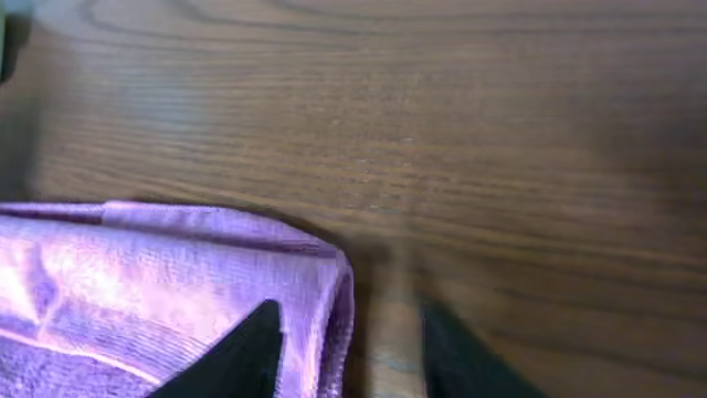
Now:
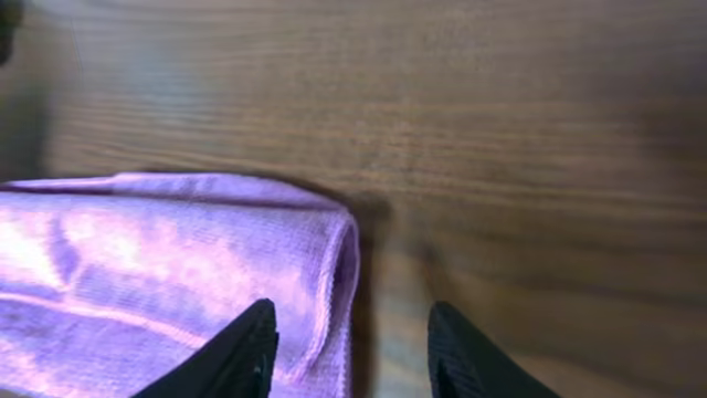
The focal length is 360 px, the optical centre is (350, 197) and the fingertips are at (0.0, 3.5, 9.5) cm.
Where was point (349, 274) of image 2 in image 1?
[342, 328]
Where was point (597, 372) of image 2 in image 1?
out of view
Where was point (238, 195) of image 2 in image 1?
[230, 231]
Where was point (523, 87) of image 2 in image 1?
[532, 133]
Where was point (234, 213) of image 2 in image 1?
[224, 254]
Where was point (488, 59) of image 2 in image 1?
[495, 101]
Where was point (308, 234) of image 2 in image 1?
[300, 284]
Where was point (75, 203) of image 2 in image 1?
[58, 232]
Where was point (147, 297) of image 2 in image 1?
[126, 337]
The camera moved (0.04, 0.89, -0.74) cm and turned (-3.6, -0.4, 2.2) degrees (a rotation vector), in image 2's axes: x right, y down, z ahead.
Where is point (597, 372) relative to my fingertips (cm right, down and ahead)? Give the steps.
Same point in image 1: out of view, so can't triangulate
Estimated depth ~ 12.5 cm
Right of the camera = (x - centre x) * depth / focal length = (597 - 350) * 12.5 / 360 = 8.6 cm
Down from the camera = (y - centre y) * depth / focal length = (372 - 197) * 12.5 / 360 = 6.1 cm
Offset = (right, down, depth) - fingertips = (8.6, 6.1, 12.5) - (0.0, 3.5, 9.5) = (8.6, 2.6, 3.0) cm
Between the fingers? no
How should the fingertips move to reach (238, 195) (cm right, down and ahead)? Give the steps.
Same point in image 1: (230, 231)
Lens distortion: small
Without the rotation = (230, 231) rotated by (3.6, 0.4, -2.2) degrees = (234, 213)
Parallax in y = 213 - 195 = 18 px
Pixels from centre = 213 - 197 = 16 px
Depth = (focal length * move down - pixels from centre * move ahead) / parallax = (360 * 0.89 - 16 * (-0.74)) / 18 = (320.4 - (-11.84)) / 18 = 332.24 / 18 = 18.5 cm
Right of the camera = (x - centre x) * depth / focal length = (238 - 350) * 18.5 / 360 = -5.8 cm
Down from the camera = (y - centre y) * depth / focal length = (195 - 197) * 18.5 / 360 = -0.1 cm
Offset = (right, down, depth) - fingertips = (-5.8, -0.1, 18.5) - (0.0, 3.5, 9.5) = (-5.8, -3.6, 9.0) cm
Between the fingers? no
